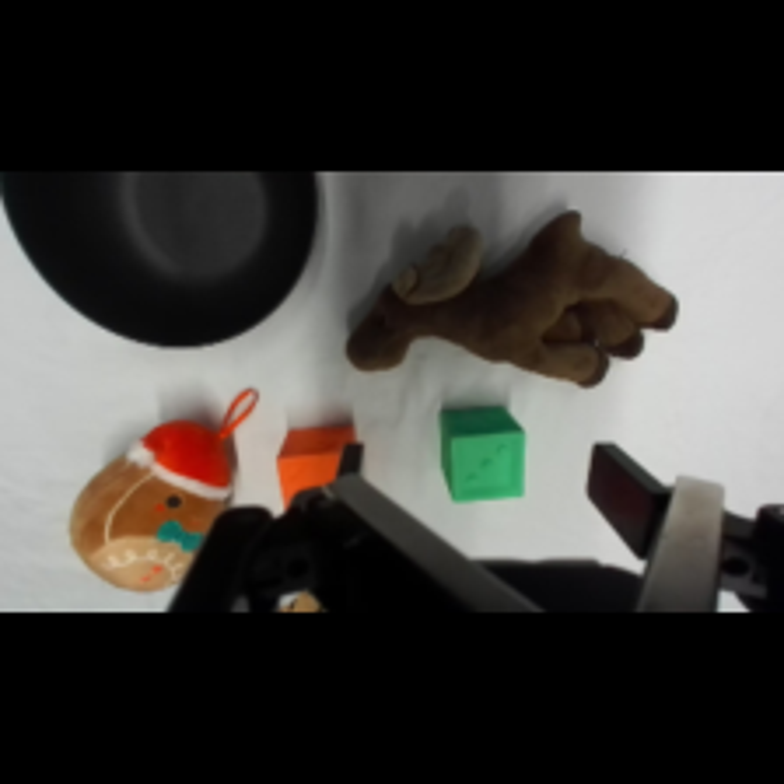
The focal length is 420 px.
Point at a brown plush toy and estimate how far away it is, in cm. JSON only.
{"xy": [516, 306], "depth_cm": 27.9}
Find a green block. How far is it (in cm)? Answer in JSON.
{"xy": [481, 453], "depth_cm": 31.7}
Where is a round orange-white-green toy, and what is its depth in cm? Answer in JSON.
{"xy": [148, 498], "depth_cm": 28.8}
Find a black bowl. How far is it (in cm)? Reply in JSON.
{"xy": [166, 246], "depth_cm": 30.0}
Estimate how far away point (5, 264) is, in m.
0.300
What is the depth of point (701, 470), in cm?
38.9
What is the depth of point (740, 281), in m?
0.337
